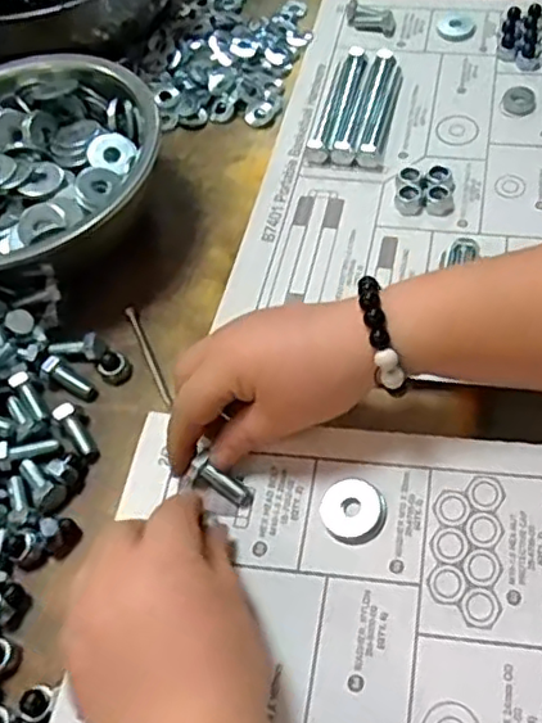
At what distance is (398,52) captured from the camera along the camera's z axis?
0.57 meters

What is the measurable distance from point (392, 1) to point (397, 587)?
1.616ft

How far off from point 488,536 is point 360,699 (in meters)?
0.09

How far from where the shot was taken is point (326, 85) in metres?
0.56

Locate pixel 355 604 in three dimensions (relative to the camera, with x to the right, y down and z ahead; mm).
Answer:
(39, 110, 335)

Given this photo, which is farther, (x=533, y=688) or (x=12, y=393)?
(x=12, y=393)

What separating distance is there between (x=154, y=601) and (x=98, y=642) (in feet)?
0.08

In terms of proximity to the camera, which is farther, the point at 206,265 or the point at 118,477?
the point at 206,265

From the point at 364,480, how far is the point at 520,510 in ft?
0.25

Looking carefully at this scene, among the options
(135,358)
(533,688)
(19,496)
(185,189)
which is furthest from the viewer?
(185,189)

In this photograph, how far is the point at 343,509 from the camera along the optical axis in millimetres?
355

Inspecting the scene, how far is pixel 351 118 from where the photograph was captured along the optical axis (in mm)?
525

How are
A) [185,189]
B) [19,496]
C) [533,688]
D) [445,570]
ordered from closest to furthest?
1. [533,688]
2. [445,570]
3. [19,496]
4. [185,189]

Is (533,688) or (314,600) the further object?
(314,600)

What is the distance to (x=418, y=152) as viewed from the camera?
1.685 ft

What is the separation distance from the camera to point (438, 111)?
0.53 meters

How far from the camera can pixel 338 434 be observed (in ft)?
1.23

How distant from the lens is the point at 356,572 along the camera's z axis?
34.2 cm

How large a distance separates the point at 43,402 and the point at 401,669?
25.5 centimetres

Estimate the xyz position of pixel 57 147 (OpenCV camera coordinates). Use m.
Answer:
(-0.134, -0.137, 0.490)

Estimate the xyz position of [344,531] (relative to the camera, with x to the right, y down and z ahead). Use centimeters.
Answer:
(3.6, 8.1, 35.1)

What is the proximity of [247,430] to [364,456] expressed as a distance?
0.205ft

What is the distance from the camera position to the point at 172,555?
295 millimetres
